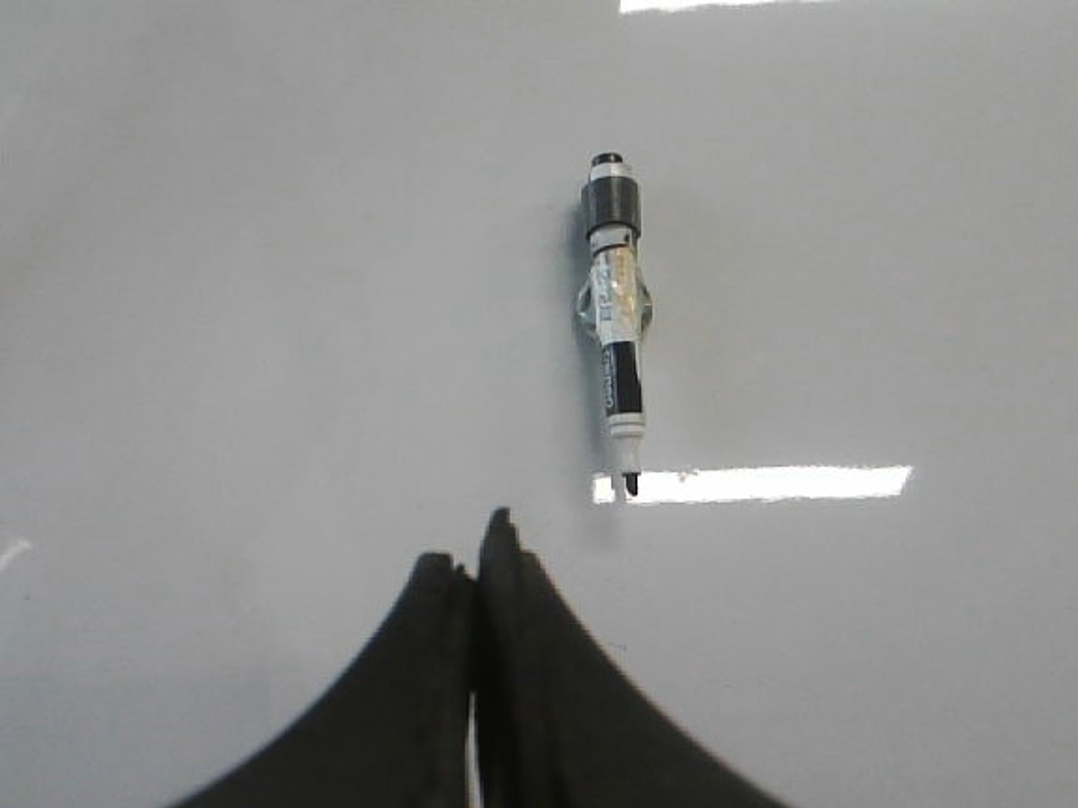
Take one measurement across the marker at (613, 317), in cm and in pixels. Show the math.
Physical span ≈ 12.8 cm
Endpoints: (613, 152), (613, 471)
Span in pixels = 471 - 152 = 319 px
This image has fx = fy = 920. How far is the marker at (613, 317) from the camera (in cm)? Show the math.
Distance = focal length * physical span / span in pixels = 920 * 12.8 / 319 = 36.9 cm
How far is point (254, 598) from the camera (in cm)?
36.6
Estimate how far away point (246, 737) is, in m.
0.356
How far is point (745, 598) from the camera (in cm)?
35.4
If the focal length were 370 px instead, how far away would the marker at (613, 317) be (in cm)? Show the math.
Distance = focal length * physical span / span in pixels = 370 * 12.8 / 319 = 14.8 cm
